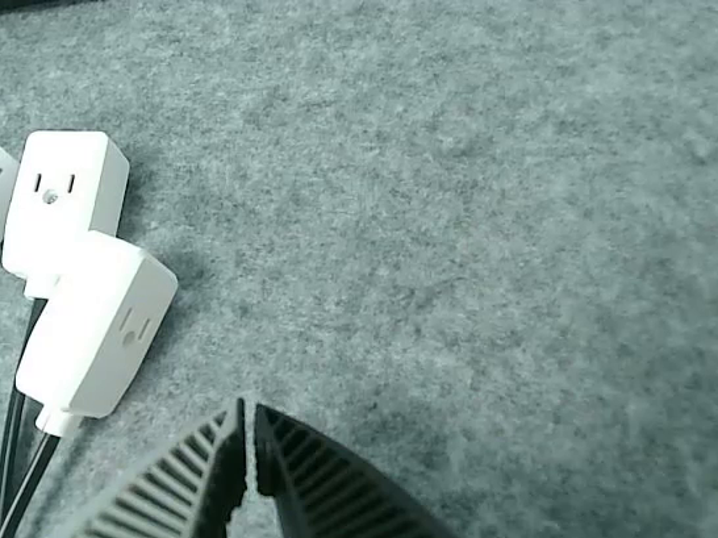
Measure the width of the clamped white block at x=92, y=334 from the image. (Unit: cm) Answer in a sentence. Measured across, the clamped white block at x=92, y=334 comes to 3.1 cm.
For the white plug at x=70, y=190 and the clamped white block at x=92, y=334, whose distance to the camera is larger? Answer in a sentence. Measured from the camera, the farther of the white plug at x=70, y=190 and the clamped white block at x=92, y=334 is the white plug.
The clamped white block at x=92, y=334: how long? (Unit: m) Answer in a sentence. The real-world length of the clamped white block at x=92, y=334 comes to approximately 0.056 m.
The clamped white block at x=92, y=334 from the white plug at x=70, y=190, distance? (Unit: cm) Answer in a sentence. The Euclidean distance from the clamped white block at x=92, y=334 to the white plug at x=70, y=190 measures 5.7 cm.
